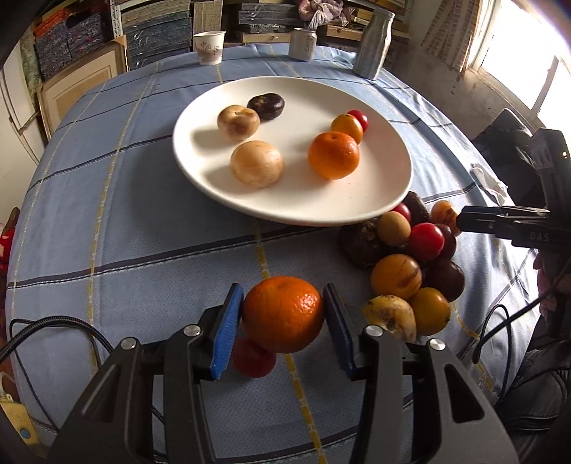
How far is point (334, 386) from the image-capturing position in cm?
12.1

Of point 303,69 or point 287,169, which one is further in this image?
point 303,69

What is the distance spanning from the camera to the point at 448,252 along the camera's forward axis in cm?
15.8

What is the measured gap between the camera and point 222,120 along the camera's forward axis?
0.642ft

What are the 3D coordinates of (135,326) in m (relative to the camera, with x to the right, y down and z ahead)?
(-0.112, 0.069, 0.129)

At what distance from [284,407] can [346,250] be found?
0.125 meters

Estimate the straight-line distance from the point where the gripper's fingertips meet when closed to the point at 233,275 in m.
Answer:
0.047

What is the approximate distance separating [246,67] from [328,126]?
0.945ft

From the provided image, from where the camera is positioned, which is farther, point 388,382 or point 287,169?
point 287,169

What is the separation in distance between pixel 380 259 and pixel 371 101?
1.156 ft

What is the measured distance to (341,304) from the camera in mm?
96

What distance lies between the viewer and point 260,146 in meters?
0.171

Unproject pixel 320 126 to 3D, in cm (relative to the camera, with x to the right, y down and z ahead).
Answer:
(4.8, -13.9, 25.3)

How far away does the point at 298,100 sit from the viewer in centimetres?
27.3

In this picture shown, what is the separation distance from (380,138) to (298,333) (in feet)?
0.827

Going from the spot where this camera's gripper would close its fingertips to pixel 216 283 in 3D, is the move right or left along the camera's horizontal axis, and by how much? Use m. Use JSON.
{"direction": "left", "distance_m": 0.048}

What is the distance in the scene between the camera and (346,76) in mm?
402

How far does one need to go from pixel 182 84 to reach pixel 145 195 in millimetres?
284

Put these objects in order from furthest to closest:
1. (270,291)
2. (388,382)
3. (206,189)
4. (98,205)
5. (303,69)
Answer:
1. (303,69)
2. (98,205)
3. (206,189)
4. (270,291)
5. (388,382)

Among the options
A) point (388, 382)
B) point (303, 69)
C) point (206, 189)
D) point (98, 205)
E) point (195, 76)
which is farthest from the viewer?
point (303, 69)

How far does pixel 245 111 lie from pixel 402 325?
0.233 m

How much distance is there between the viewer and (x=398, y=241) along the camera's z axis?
5.90 inches

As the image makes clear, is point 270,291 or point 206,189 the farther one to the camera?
point 206,189

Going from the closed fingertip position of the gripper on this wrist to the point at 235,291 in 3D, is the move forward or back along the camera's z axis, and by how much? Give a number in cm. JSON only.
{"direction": "back", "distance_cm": 2.2}

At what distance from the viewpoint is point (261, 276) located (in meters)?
0.162

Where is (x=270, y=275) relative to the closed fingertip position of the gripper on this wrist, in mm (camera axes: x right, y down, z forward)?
(-9, -4, 33)

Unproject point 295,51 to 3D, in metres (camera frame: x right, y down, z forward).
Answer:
(0.032, -0.458, 0.406)
